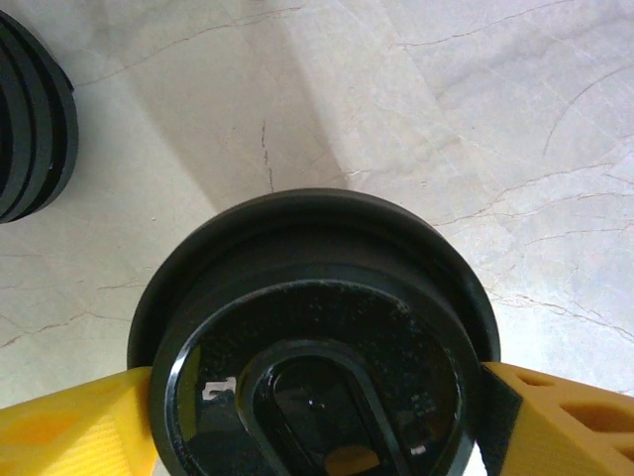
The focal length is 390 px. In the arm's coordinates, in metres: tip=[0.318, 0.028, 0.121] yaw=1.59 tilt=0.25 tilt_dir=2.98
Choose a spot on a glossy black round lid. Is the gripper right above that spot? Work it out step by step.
Glossy black round lid: at (317, 358)
Going straight down, the gripper lands at: (318, 386)
Error right in the picture ≈ -0.001 m
Error up in the picture ≈ 0.013 m
Picture right, in the arm's axes = (cos(yaw), sin(yaw)) = (cos(1.59), sin(1.59)) = (-0.019, 1.000)
Picture up, in the arm's axes = (-sin(yaw), cos(yaw)) = (-1.000, -0.019)
Move = error right × picture right + error up × picture up = -0.001 × (-0.019, 1.000) + 0.013 × (-1.000, -0.019) = (-0.013, -0.001) m
New position = tip + move = (0.318, 0.028) + (-0.013, -0.001) = (0.305, 0.027) m
Length of the move = √((-0.013)² + (-0.001)²) = 0.013 m
Lined up (within 0.02 m)? 0.013 < 0.02, so yes
